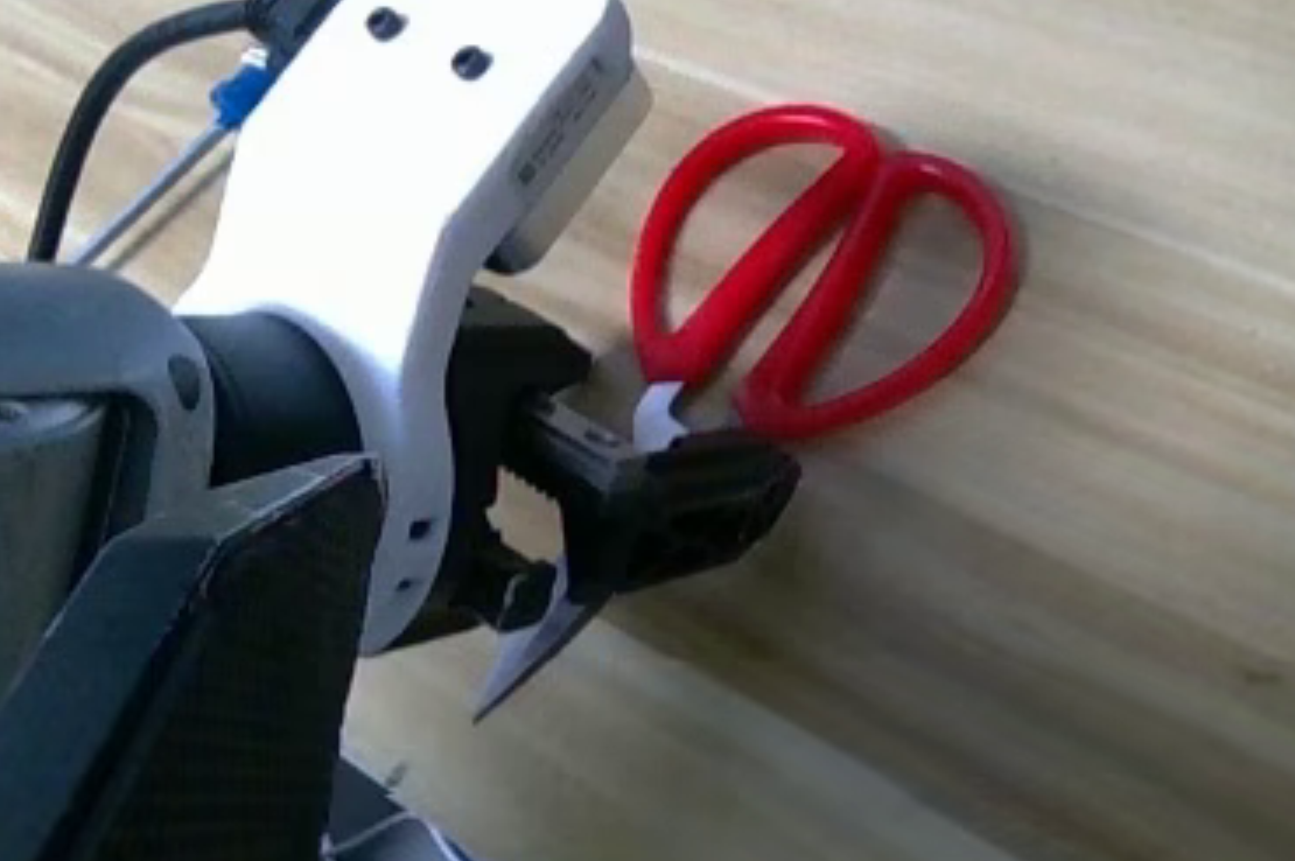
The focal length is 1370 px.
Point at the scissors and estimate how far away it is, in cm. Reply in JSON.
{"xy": [859, 197], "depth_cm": 33.1}
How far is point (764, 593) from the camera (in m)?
0.289
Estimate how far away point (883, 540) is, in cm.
28.9
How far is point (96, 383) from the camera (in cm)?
16.2
